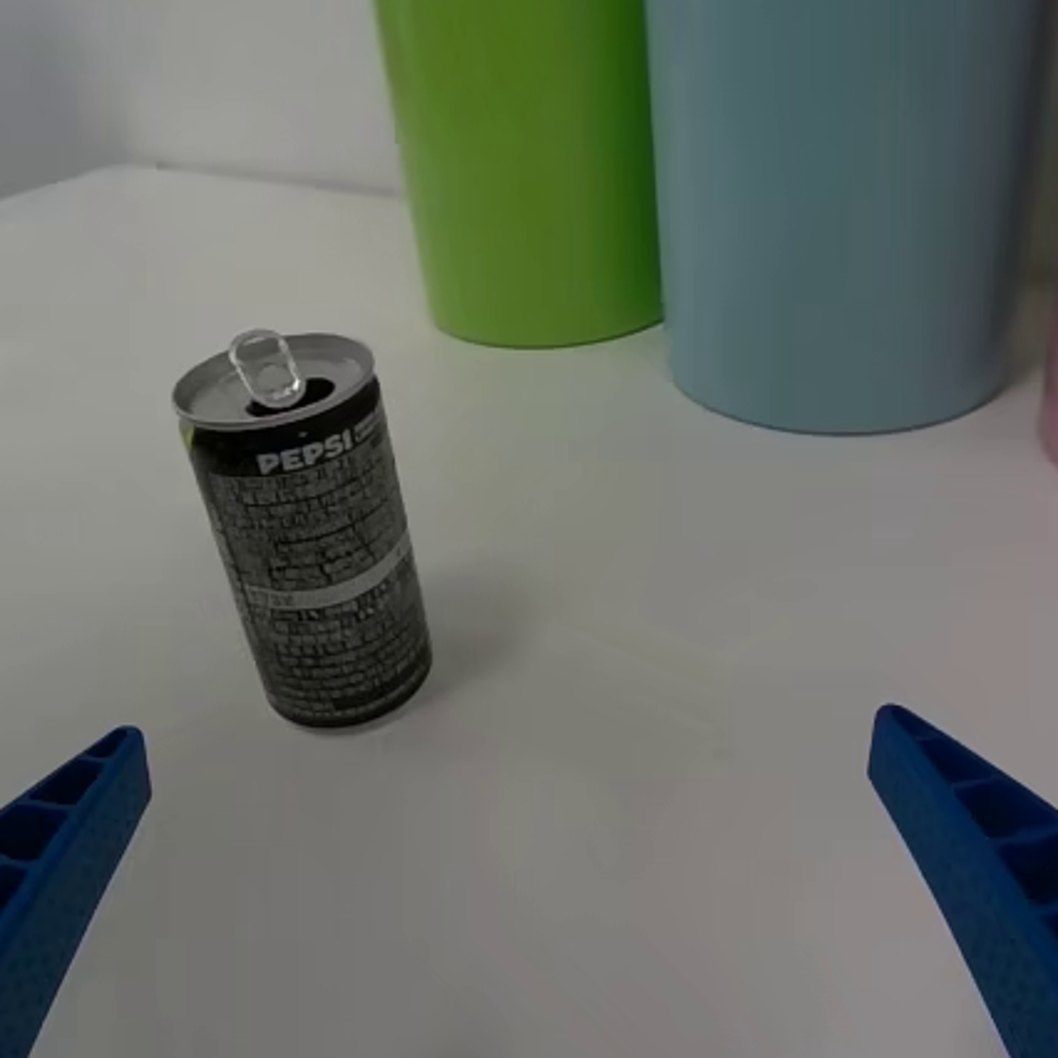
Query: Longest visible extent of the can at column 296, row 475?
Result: Maybe 11.4 cm.
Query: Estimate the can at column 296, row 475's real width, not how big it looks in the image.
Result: About 5.0 cm, judging by the image.
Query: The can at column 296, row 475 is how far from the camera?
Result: 23.8 cm.
